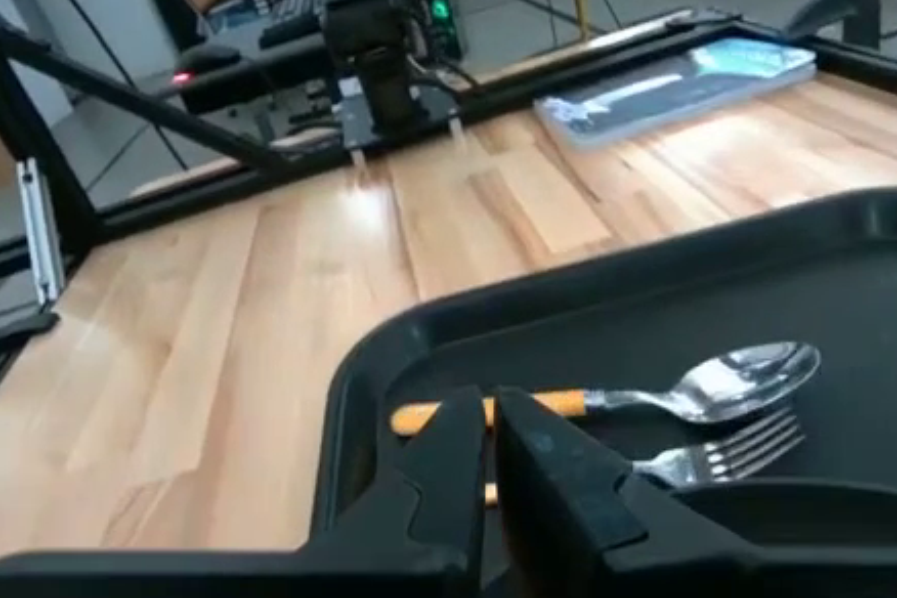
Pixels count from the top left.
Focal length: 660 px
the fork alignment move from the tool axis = 102 millimeters right / 91 millimeters down
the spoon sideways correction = 117 millimeters right
